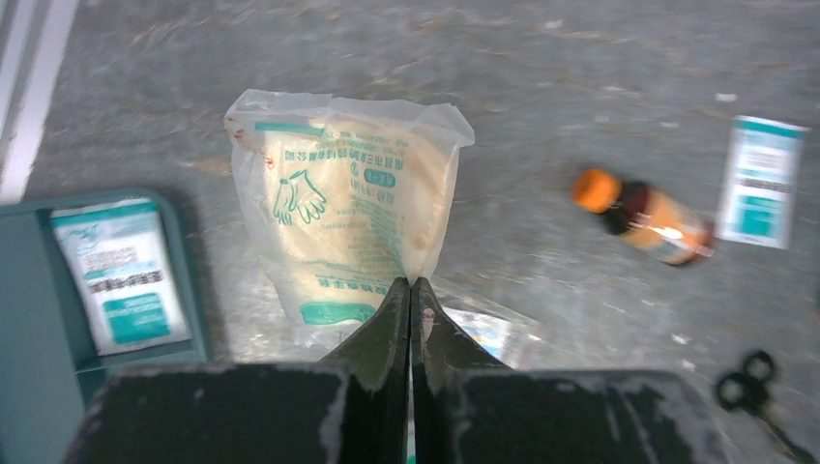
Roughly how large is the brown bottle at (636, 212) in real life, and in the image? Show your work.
Actual size ≈ 10.9 cm
Edges: (577, 179), (711, 254)
Apparent size = √((711 - 577)² + (254 - 179)²) = 154 px
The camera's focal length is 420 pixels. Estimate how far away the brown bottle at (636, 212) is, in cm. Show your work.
Depth = focal length · actual size / apparent size = 420 · 10.9 / 154 = 29.7 cm
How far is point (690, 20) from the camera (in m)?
0.326
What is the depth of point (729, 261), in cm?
35.2
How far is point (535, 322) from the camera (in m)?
0.329
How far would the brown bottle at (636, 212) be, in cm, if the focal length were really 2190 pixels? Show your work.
Depth = focal length · actual size / apparent size = 2190 · 10.9 / 154 = 155.0 cm
